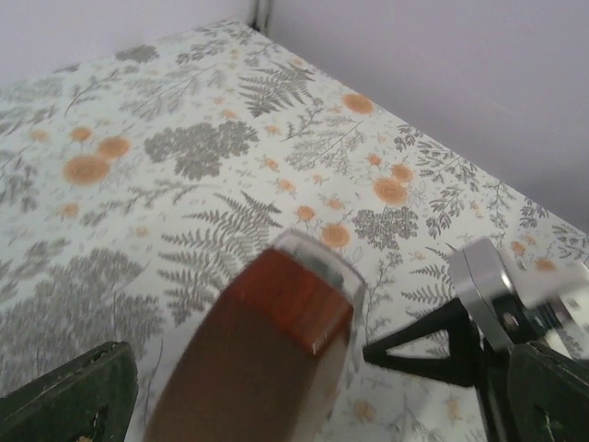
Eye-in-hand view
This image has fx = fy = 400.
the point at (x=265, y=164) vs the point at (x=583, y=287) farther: the point at (x=265, y=164)
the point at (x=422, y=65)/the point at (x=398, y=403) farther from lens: the point at (x=422, y=65)
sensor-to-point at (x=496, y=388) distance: 8 in
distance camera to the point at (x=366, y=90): 26 in
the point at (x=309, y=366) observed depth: 5 in
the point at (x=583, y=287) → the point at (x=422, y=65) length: 20 in
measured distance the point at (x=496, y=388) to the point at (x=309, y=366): 5 in
